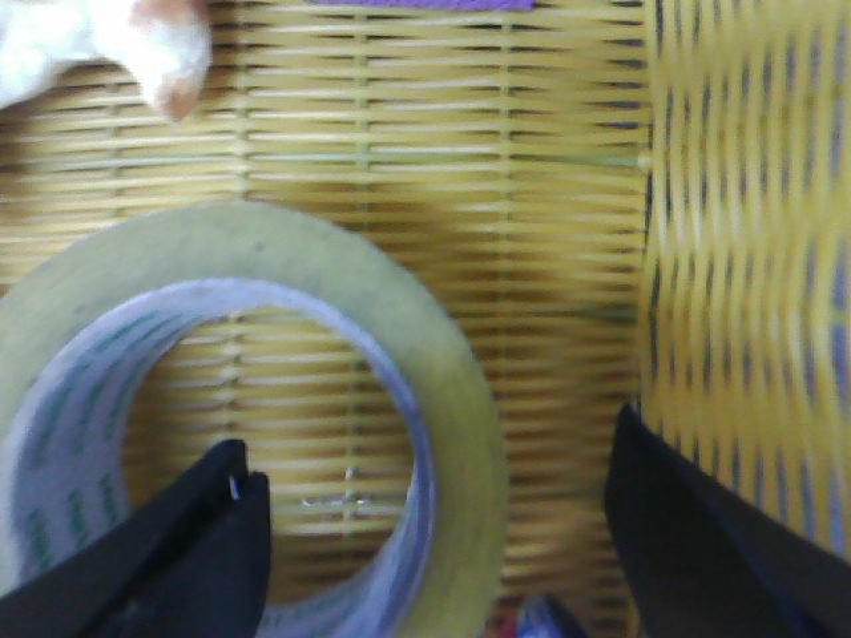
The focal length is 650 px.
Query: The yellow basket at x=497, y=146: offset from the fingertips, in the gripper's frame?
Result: Go 1.7 cm right, 4.8 cm up and 8.3 cm forward.
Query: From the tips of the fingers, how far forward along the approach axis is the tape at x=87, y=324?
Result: 1.8 cm.
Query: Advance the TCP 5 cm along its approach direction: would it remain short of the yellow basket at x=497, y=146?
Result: Yes
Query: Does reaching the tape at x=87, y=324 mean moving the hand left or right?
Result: The answer is left.
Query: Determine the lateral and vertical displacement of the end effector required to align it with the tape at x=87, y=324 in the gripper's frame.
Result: In the gripper frame, pointing the fingers straight at the tape at x=87, y=324 calls for a shift of 6.7 cm left and 2.3 cm up.
